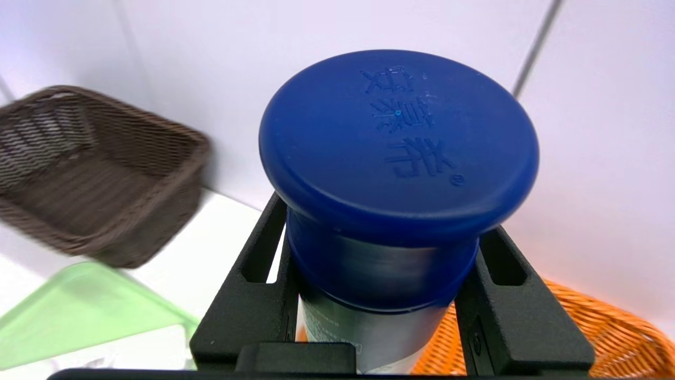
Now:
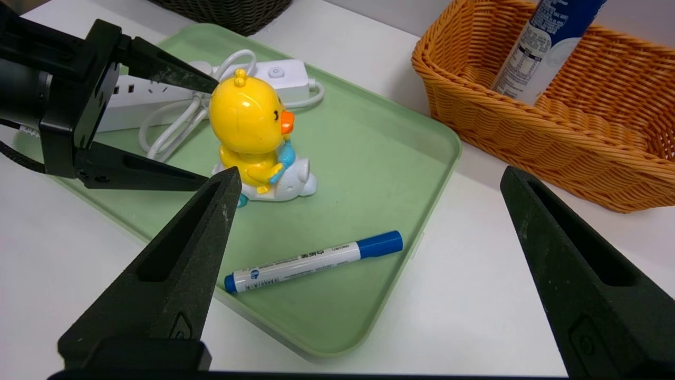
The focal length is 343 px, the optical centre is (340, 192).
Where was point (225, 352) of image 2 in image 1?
out of view
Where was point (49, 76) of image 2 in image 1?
out of view
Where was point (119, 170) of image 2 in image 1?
out of view
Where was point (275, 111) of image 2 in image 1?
out of view
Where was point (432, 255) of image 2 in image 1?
out of view
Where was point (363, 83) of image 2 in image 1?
hidden
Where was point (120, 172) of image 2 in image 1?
out of view
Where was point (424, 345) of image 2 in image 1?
out of view
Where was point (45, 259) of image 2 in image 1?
out of view
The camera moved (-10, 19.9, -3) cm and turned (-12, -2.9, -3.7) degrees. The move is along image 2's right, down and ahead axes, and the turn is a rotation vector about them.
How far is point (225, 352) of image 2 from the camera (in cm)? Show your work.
Match in image 1: out of view, so can't triangulate
Estimated depth ~ 24.4 cm
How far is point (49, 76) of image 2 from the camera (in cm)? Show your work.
Match in image 1: out of view, so can't triangulate
Estimated depth ~ 20.0 cm
